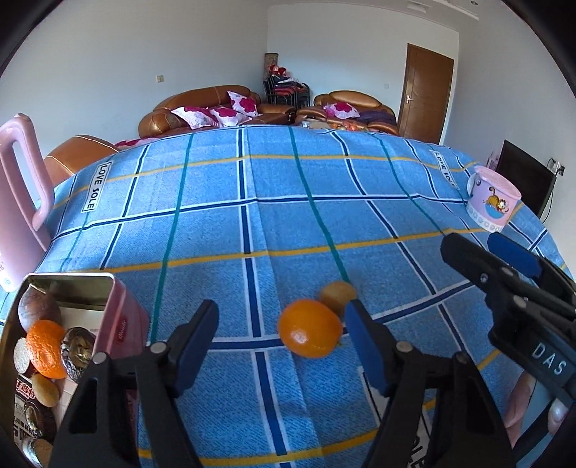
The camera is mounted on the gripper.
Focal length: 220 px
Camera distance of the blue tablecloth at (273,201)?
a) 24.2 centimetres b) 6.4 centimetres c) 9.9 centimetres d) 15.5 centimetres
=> a) 24.2 centimetres
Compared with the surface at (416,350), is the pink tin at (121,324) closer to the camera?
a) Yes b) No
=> b) No
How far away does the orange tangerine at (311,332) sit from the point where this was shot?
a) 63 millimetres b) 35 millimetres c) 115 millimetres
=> c) 115 millimetres
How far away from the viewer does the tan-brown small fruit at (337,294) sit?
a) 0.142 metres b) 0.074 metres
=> a) 0.142 metres
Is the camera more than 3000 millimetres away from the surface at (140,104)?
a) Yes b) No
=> b) No
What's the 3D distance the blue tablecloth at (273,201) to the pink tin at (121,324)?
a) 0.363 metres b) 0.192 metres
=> b) 0.192 metres
